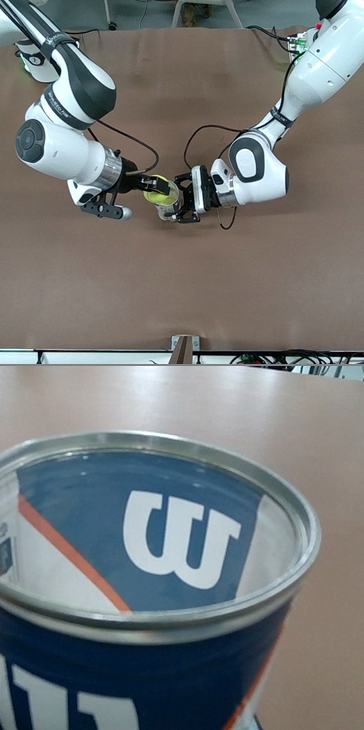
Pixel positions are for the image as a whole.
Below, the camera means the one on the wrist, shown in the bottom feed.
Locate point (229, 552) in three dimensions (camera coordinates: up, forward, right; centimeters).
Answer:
(-0.1, 13.3, 1.4)

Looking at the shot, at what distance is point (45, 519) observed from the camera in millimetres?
127

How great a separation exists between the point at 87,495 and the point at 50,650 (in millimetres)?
63

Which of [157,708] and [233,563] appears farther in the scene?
[233,563]

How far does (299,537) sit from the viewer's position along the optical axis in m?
0.107

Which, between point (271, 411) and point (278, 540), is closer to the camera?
point (278, 540)

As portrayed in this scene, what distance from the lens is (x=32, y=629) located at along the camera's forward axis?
0.077 m

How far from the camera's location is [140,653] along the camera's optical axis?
79 millimetres

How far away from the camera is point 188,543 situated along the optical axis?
5.48 inches

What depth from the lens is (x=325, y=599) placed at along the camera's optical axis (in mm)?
407

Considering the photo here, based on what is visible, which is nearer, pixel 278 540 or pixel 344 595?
pixel 278 540

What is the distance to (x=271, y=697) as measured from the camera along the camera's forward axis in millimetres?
311

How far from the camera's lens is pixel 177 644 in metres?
0.080

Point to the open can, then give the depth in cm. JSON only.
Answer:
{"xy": [134, 628], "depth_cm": 7.6}

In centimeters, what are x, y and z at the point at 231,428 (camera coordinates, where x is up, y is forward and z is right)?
(19.6, 74.7, 7.9)

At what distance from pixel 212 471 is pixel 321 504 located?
460mm

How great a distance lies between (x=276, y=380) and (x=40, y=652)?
1.098m

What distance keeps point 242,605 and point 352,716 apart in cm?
26.5
